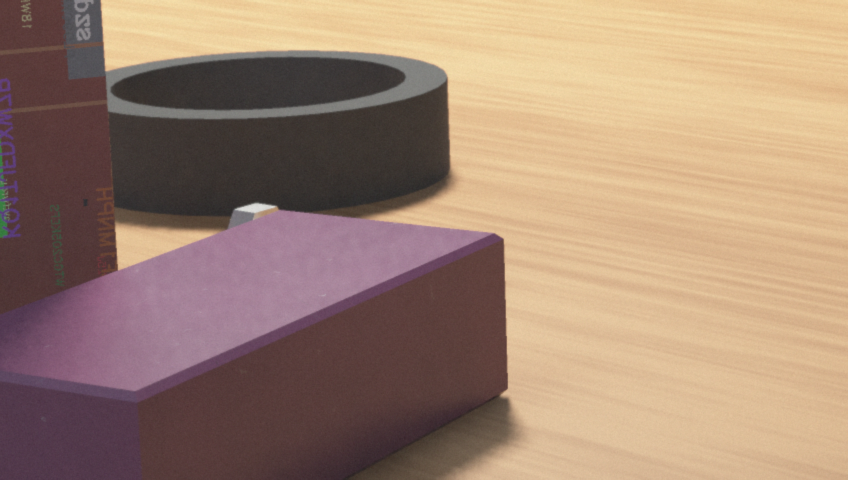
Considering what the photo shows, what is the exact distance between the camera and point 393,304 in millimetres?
446

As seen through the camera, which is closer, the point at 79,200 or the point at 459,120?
the point at 79,200

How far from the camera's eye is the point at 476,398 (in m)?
0.474

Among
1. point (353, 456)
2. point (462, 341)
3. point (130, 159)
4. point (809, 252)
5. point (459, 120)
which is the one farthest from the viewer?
point (459, 120)

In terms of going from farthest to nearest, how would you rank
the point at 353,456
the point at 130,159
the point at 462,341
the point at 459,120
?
the point at 459,120
the point at 130,159
the point at 462,341
the point at 353,456

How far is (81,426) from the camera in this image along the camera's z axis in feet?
1.288

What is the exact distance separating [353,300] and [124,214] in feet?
0.701

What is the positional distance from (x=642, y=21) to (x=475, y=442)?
1.517ft

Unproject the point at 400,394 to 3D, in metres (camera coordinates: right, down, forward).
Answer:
(-0.004, 0.026, 0.451)

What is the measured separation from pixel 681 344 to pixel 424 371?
75mm

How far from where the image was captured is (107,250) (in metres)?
0.483

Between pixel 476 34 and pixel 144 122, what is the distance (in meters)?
0.269

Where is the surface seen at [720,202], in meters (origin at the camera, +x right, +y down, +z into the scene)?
(0.071, -0.009, 0.631)

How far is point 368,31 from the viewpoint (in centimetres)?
90.1

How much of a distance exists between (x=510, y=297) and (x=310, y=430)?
0.131 metres

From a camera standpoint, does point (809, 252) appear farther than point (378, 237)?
Yes

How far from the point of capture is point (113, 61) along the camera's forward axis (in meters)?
0.858

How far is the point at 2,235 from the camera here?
1.559 feet

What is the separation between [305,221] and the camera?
1.608ft

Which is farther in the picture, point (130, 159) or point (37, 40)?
point (130, 159)

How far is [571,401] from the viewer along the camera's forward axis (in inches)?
18.87

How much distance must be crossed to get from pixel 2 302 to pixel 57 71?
0.043 m

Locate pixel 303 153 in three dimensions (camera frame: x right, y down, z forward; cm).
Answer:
(-2.9, -2.1, 63.2)
